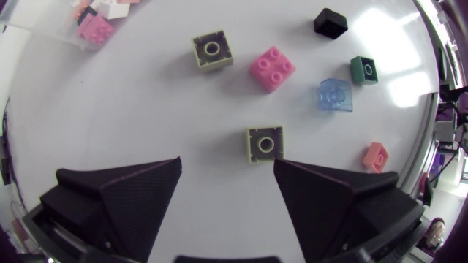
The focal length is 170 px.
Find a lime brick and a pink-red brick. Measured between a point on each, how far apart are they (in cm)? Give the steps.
Lime brick: at (265, 143), depth ~ 13.9 cm
Pink-red brick: at (272, 69), depth ~ 14.0 cm
Gap across the image ~ 6.6 cm
Depth gap = 14.0 - 13.9 = 0.1 cm
Total distance = sqrt(gap across the image**2 + depth gap**2) = sqrt(6.6**2 + 0.1**2) = 6.6 cm
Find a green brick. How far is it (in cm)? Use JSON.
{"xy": [363, 69], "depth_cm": 14.0}
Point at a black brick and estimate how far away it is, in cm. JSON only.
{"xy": [330, 23], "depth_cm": 13.2}
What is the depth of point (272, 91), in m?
0.15
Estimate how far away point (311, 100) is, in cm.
15.9
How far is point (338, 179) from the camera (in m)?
0.05
